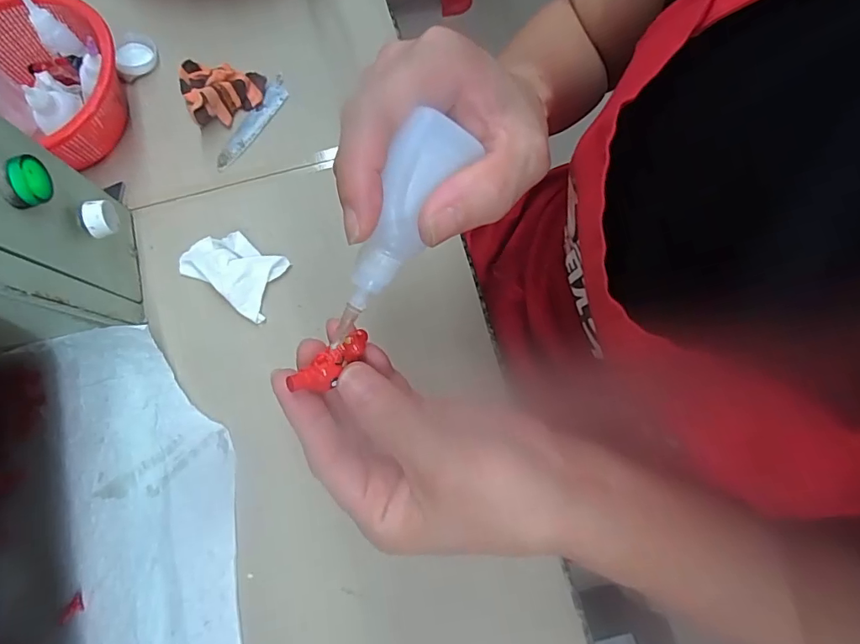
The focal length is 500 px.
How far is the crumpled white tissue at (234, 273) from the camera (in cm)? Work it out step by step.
Edges: (179, 267), (265, 316)
Physical span ≈ 8.1 cm
Apparent span = √((265 − 179)² + (316 − 267)²) = 99 px
Distance from the camera = focal length × physical span ÷ apparent span = 500 × 8.1 ÷ 99 = 40.9 cm
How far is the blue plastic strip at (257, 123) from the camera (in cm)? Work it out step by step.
Edges: (283, 82), (219, 168)
Physical span ≈ 9.6 cm
Apparent span = √((283 − 219)² + (168 − 82)²) = 107 px
Distance from the camera = focal length × physical span ÷ apparent span = 500 × 9.6 ÷ 107 = 44.9 cm
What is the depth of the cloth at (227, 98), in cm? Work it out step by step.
Edges: (180, 91), (266, 91)
Physical span ≈ 7.6 cm
Apparent span = 266 − 180 = 86 px
Distance from the camera = focal length × physical span ÷ apparent span = 500 × 7.6 ÷ 86 = 44.2 cm
